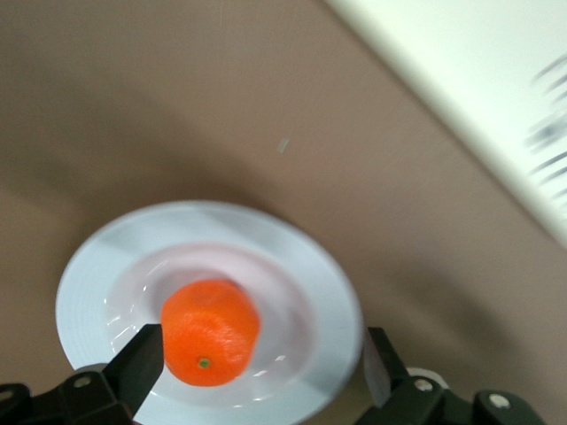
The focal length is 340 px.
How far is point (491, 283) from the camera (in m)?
0.263
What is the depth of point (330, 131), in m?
0.220
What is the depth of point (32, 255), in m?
0.254
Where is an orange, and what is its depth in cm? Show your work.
Location: (209, 318)
Endpoints: (207, 280), (216, 385)
Size in the image = sqrt((216 - 207)**2 + (385 - 280)**2) = 105 px
Physical size ~ 7.0 cm
Depth = focal length * physical size / size in the image = 340 * 7.0 / 105 = 22.7 cm
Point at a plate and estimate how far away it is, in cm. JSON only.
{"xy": [162, 247], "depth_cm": 23.0}
